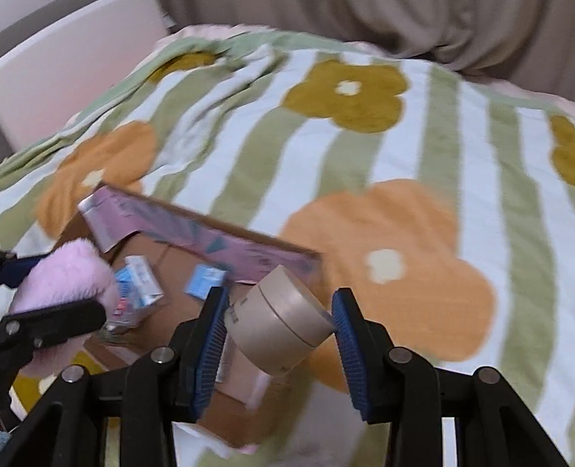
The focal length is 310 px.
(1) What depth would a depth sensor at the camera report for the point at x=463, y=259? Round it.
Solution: 13 in
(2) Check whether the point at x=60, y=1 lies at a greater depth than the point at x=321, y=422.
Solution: yep
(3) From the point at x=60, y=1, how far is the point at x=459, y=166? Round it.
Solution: 45 in
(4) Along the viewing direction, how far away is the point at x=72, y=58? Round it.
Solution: 24 in
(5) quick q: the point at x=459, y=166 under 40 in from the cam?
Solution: yep
